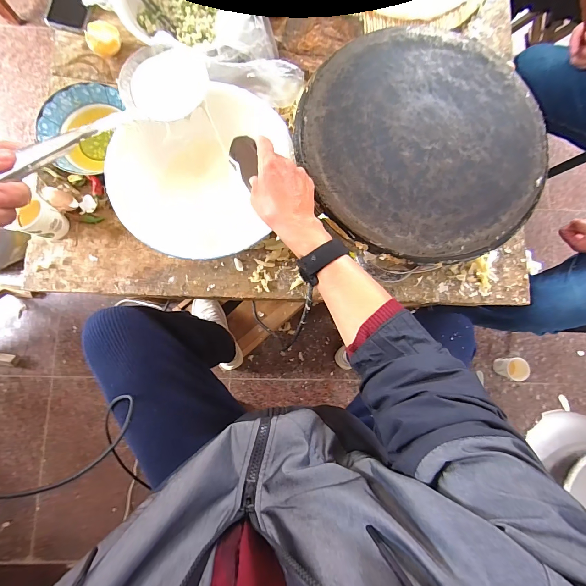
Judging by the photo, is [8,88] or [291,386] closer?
[291,386]

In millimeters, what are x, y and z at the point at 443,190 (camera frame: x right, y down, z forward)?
(213, -145, 432)

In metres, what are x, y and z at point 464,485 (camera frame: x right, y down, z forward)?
(0.110, 0.124, 0.195)

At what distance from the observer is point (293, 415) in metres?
0.35

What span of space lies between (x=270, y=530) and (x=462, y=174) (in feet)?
1.59

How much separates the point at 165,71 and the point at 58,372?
1.00 m

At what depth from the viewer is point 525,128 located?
0.45 m

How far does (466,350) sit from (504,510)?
0.42 metres

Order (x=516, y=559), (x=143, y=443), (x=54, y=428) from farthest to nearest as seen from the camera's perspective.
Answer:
(x=54, y=428) > (x=143, y=443) > (x=516, y=559)

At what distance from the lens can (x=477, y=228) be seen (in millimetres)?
435

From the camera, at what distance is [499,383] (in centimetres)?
103.0

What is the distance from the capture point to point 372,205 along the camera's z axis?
436 mm

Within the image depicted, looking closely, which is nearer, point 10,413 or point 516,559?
point 516,559

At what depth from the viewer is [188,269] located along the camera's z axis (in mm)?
565

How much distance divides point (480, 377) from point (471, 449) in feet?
3.21

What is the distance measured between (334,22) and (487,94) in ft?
1.16

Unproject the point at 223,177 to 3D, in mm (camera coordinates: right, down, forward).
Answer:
(-132, -222, 585)

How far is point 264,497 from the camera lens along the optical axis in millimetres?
288

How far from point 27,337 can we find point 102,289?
27.84 inches

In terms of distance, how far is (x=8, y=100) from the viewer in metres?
1.12

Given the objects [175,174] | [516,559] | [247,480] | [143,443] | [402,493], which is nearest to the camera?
[516,559]

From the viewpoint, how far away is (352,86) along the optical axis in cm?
45.2

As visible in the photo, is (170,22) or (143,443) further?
(170,22)
